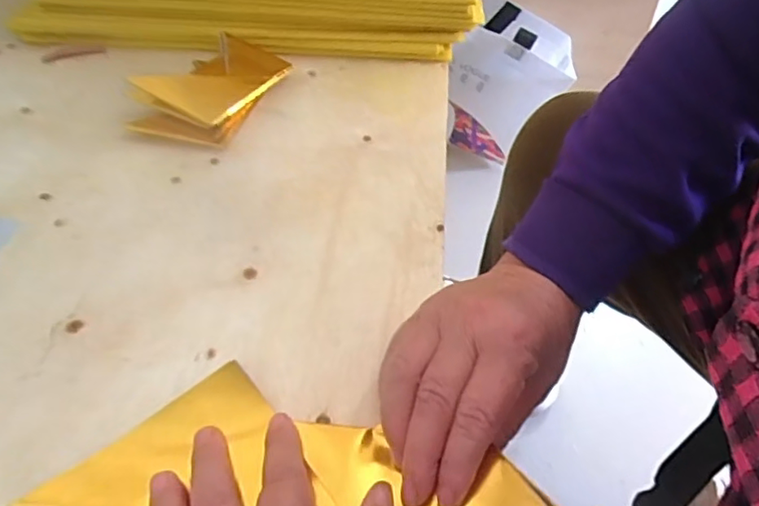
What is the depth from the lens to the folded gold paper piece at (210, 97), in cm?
44.6
